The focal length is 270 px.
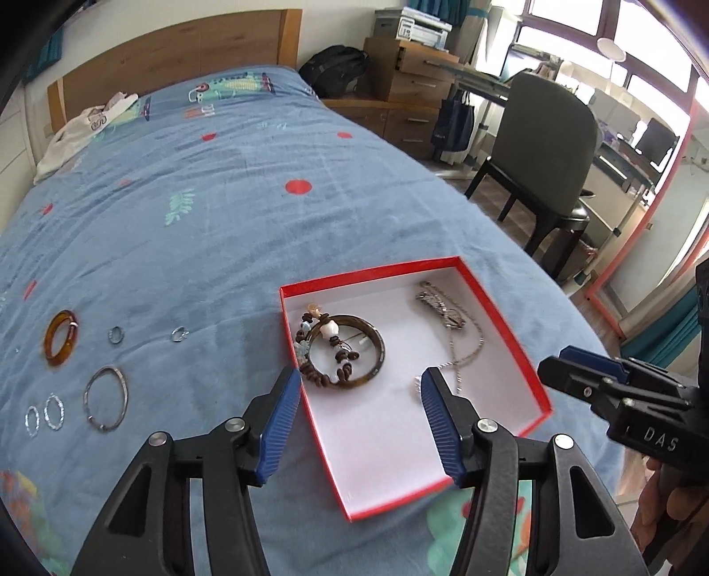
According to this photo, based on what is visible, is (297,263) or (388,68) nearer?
(297,263)

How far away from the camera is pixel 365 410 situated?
225 mm

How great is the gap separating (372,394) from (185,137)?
783mm

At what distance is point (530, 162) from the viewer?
2.459 ft

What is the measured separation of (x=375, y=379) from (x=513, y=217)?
164.0 cm

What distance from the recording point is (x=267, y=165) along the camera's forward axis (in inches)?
17.66

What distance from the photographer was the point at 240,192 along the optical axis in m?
0.386

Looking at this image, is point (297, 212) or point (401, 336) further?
point (297, 212)

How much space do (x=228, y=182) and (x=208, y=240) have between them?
0.518 feet

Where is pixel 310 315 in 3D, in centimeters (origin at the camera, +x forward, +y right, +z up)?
(25.9, -4.8, -1.2)

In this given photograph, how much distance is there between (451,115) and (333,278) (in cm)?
154.0

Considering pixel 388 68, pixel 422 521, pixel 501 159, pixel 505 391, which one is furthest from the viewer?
pixel 388 68

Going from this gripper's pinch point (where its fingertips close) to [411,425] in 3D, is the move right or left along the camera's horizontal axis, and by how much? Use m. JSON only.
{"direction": "right", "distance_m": 0.046}

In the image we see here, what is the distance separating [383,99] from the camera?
1.294m

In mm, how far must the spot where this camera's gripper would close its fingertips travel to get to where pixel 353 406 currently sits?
109

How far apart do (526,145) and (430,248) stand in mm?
797

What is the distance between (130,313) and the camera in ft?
0.753

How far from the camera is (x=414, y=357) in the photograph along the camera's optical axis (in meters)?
0.261

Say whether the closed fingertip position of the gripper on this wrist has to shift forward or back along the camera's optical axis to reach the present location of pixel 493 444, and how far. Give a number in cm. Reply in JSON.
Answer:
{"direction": "back", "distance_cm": 6.6}

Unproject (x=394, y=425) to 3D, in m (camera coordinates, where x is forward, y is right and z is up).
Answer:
(0.220, 0.030, -0.106)

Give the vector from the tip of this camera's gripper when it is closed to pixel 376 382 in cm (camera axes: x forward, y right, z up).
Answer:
(11.1, 1.5, -3.7)

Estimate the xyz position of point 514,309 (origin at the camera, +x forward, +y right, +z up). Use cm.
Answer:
(31.0, 19.6, -0.8)

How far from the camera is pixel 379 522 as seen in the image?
0.549 ft

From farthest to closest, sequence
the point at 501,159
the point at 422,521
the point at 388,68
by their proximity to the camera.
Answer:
the point at 388,68 → the point at 501,159 → the point at 422,521

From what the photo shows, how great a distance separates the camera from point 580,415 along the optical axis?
0.747 ft

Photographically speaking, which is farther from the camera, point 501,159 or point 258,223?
point 501,159

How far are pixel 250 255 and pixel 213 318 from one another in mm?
94
